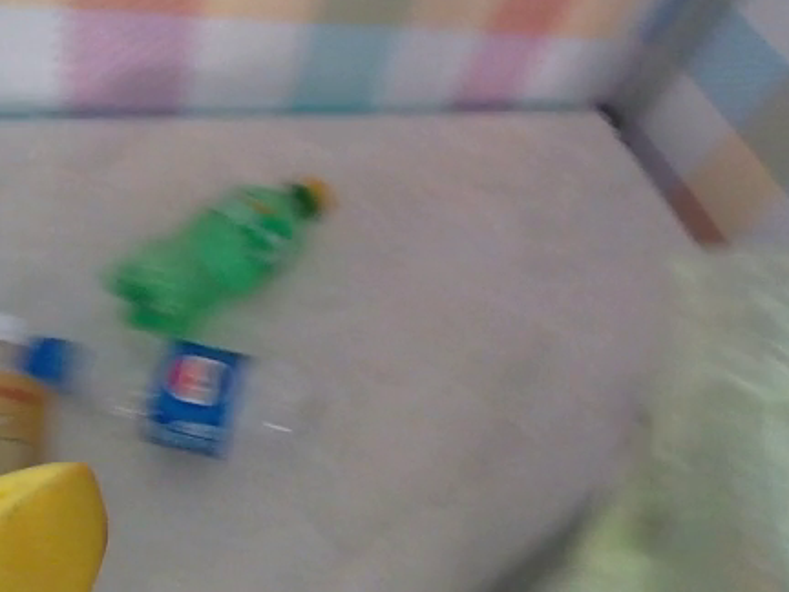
Reading the image line by line, starting at the top like a page of text, which of the green bottle at (212, 256) or the blue label at (194, 397) comes earlier?
=> the green bottle
If the blue label at (194, 397) were slid straight up to the top edge of the photo, would it still be in the right half?
=> no
